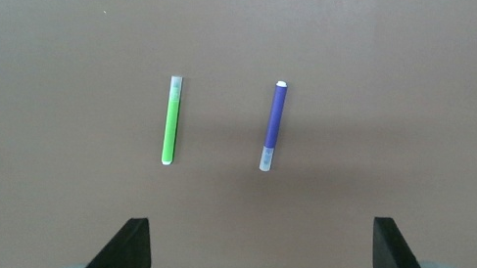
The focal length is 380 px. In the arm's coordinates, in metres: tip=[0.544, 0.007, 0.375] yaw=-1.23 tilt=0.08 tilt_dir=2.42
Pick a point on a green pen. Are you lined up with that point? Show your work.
Green pen: at (177, 81)
Where the gripper would land: (298, 92)
Gap right in the image ≈ -0.175 m
Gap up in the image ≈ 0.018 m
Image right, in the arm's axes = (cos(yaw), sin(yaw)) = (cos(-1.23), sin(-1.23)) = (0.334, -0.942)
Image up, in the arm's axes = (-sin(yaw), cos(yaw)) = (0.942, 0.334)
Move = gap right × image right + gap up × image up = -0.175 × (0.334, -0.942) + 0.018 × (0.942, 0.334) = (-0.041, 0.171) m
Target = tip + move = (0.544, 0.007) + (-0.041, 0.171) = (0.503, 0.178) m
Length of the move = √((-0.041)² + 0.171²) = 0.176 m
Lined up (within 0.02 m)? 0.176 ≥ 0.02, so no
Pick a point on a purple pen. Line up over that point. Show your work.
Purple pen: at (281, 86)
Where the gripper would land: (298, 92)
Gap right in the image ≈ -0.024 m
Gap up in the image ≈ 0.010 m
Image right, in the arm's axes = (cos(yaw), sin(yaw)) = (cos(-1.23), sin(-1.23)) = (0.334, -0.942)
Image up, in the arm's axes = (-sin(yaw), cos(yaw)) = (0.942, 0.334)
Move = gap right × image right + gap up × image up = -0.024 × (0.334, -0.942) + 0.010 × (0.942, 0.334) = (0.001, 0.026) m
Target = tip + move = (0.544, 0.007) + (0.001, 0.026) = (0.545, 0.033) m
Length of the move = √(0.001² + 0.026²) = 0.026 m
Lined up already (within 0.02 m)? 0.026 ≥ 0.02, so no
